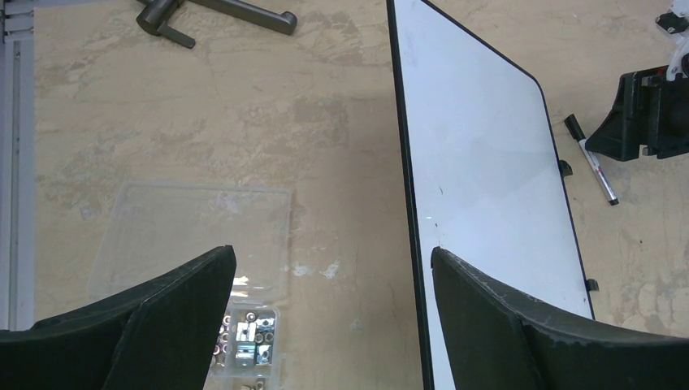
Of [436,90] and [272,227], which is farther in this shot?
[272,227]

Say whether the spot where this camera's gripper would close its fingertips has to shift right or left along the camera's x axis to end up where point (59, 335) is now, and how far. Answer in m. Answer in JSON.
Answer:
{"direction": "left", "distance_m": 0.042}

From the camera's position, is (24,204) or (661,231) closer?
(24,204)

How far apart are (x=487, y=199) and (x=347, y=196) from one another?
0.181 meters

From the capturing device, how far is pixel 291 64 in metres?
0.498

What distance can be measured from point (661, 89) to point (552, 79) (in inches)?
7.24

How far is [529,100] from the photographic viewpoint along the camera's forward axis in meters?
0.447

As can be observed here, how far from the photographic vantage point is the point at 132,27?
49.4 centimetres

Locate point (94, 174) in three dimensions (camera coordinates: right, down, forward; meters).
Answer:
(-0.314, -0.029, 0.425)

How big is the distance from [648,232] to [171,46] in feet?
2.328

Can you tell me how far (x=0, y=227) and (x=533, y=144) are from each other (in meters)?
0.645

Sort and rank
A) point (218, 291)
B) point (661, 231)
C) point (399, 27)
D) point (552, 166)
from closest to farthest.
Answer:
point (218, 291) < point (399, 27) < point (552, 166) < point (661, 231)

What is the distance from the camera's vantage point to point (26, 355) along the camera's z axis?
2.12 inches

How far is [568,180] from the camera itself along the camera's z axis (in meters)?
0.481

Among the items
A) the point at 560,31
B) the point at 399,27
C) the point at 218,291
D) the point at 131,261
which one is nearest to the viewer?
the point at 218,291

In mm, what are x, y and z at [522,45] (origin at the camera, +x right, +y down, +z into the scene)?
(273, -240, 547)

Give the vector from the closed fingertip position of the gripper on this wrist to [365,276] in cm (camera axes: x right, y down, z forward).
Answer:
(2.6, 6.9, 26.9)

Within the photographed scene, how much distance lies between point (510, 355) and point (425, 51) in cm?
29.4

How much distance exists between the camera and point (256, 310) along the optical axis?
15.39 inches

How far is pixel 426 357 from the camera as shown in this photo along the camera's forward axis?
0.221 metres

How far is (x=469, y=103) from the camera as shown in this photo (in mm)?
342

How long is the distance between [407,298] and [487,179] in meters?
0.173

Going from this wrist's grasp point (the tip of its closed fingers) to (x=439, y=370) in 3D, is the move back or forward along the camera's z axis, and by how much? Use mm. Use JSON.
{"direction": "forward", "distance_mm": 77}

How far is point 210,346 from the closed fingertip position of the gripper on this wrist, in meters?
0.056

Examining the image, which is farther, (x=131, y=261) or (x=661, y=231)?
(x=661, y=231)

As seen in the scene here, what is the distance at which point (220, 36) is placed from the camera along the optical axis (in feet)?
1.645

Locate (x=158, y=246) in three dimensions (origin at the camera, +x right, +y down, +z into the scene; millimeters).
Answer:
(-223, 57, 405)
